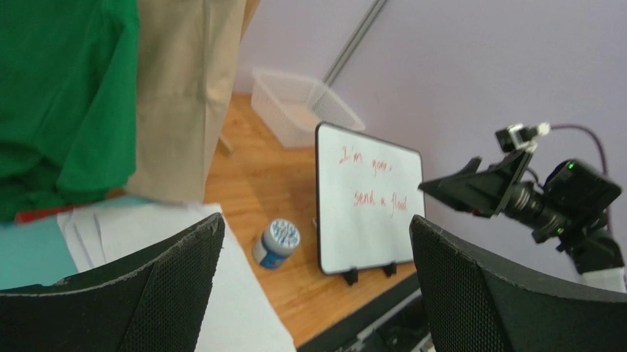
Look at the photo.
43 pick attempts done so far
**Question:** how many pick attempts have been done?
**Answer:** 43 pick attempts have been done so far.

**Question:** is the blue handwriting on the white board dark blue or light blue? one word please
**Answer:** red

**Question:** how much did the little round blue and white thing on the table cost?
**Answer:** i can't tell its price from a photo.

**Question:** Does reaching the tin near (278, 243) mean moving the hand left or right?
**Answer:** My answer: left.

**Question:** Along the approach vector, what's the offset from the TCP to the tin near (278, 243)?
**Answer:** Still 17.8 centimetres.

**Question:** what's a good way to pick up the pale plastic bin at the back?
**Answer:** grip it gently by the rim and keep it level so it doesn't tip.

